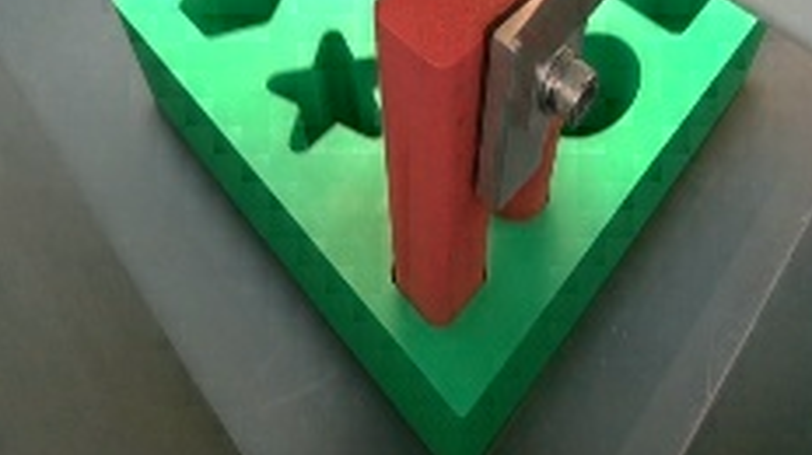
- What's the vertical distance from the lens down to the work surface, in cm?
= 20.3
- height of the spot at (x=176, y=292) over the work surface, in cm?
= 0.0
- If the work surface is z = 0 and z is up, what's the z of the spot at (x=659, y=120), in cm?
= 4.8
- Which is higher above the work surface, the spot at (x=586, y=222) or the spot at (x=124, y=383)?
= spot at (x=586, y=222)
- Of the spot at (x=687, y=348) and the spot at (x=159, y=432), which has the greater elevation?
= spot at (x=159, y=432)
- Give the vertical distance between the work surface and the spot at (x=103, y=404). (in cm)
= 3.7
